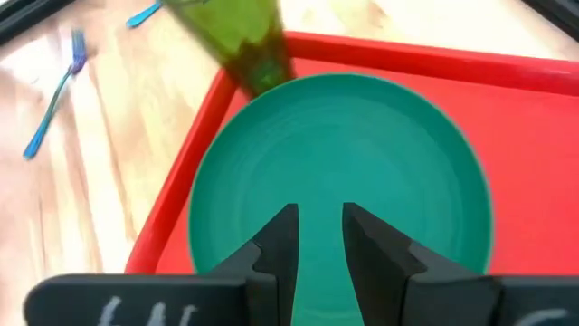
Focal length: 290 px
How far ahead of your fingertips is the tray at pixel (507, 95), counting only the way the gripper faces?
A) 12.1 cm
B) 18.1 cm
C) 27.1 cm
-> B
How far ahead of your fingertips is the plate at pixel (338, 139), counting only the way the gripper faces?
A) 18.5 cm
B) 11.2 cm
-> A
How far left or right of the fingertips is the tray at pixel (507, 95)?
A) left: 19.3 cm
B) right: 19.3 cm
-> B
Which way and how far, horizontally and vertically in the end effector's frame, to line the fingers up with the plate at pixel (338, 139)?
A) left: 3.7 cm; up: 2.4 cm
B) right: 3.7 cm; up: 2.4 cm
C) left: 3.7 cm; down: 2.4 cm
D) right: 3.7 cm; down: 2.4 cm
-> D
